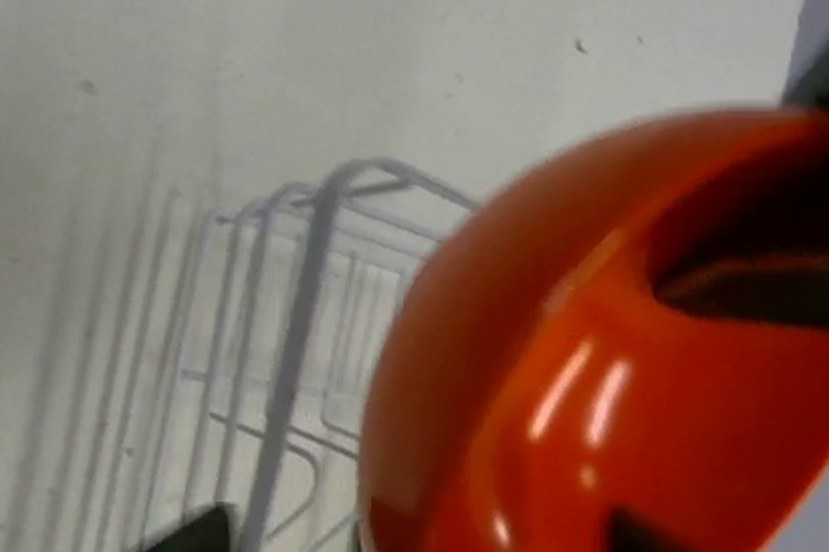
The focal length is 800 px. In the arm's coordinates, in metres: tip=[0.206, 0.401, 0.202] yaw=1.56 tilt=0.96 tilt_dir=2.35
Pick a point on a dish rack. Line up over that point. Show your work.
Dish rack: at (297, 279)
Spot straight below the gripper: (33, 347)
Offset right in the image ≈ 0.116 m
Offset up in the image ≈ 0.015 m
Image right, in the arm's axes = (cos(yaw), sin(yaw)) = (cos(1.56), sin(1.56)) = (0.011, 1.000)
Image up, in the arm's axes = (-sin(yaw), cos(yaw)) = (-1.000, 0.011)
Move = offset right × image right + offset up × image up = 0.116 × (0.011, 1.000) + 0.015 × (-1.000, 0.011) = (-0.014, 0.116) m
New position = tip + move = (0.206, 0.401) + (-0.014, 0.116) = (0.192, 0.517) m
Length of the move = √((-0.014)² + 0.116²) = 0.117 m
Lined up before the move (within 0.02 m)? 0.117 ≥ 0.02, so no
